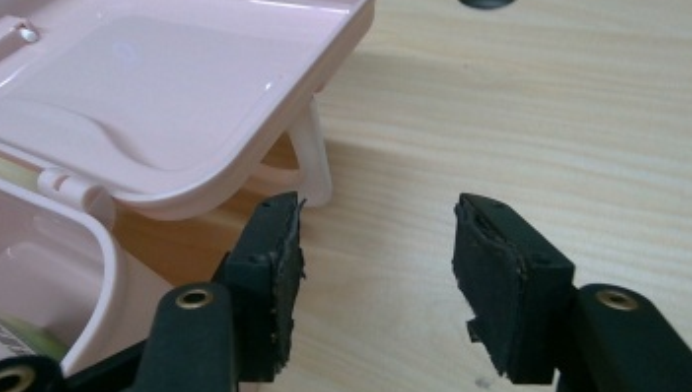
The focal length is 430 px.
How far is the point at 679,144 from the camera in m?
0.239

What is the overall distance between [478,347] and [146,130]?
18.1 centimetres

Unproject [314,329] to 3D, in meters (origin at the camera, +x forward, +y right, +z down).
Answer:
(0.217, -0.016, 0.068)

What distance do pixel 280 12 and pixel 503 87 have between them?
0.150 metres

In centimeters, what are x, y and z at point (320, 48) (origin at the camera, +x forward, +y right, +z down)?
(16.9, -1.0, -5.8)

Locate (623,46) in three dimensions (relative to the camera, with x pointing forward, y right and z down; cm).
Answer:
(28.2, 18.3, -9.8)

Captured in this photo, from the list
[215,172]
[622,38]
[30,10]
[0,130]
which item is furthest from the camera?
[622,38]

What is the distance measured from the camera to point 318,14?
0.726 ft

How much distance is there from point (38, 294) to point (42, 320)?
0.73 inches

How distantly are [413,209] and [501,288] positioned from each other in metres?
0.168

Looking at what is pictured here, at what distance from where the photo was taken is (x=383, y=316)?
0.215 meters

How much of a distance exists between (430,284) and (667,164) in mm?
146

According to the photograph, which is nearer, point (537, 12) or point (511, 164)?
point (511, 164)

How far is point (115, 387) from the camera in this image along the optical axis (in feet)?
0.205

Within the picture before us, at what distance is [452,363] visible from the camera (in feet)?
0.650

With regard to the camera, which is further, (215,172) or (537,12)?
(537,12)

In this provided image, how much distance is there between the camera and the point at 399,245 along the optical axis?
23.4 centimetres

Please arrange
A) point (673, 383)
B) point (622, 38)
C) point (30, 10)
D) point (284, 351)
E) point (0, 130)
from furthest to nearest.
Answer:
point (622, 38) → point (30, 10) → point (0, 130) → point (284, 351) → point (673, 383)

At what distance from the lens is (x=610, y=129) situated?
0.823 ft

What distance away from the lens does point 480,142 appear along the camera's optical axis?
10.28 inches

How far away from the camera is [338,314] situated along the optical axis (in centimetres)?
21.9

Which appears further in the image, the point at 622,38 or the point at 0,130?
the point at 622,38

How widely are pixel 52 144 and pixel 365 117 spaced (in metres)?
0.180
